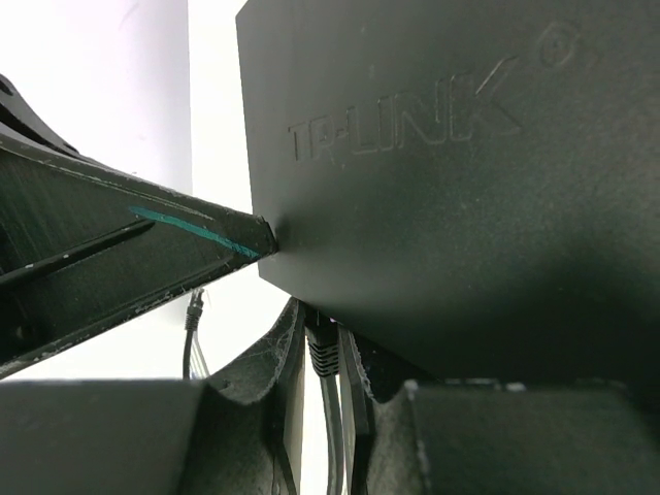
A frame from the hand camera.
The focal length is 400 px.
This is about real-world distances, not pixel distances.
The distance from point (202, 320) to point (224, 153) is 9.1 in.
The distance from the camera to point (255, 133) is 5.7 in.
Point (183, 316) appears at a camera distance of 21.7 in.
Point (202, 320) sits 17.6 in from the camera.
